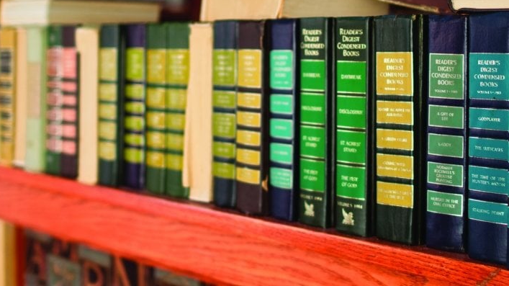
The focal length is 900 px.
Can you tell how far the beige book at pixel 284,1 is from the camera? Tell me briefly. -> Roughly 78 cm.
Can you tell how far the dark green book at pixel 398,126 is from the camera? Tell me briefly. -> Roughly 67 cm.
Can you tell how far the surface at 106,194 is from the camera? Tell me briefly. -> Roughly 90 cm.
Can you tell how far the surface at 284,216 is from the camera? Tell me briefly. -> Roughly 76 cm.
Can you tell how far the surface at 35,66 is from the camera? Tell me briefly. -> Roughly 99 cm.
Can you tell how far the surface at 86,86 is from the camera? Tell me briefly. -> Roughly 92 cm.
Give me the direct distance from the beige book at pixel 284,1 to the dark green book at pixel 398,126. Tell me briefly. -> Roughly 17 cm in a straight line.
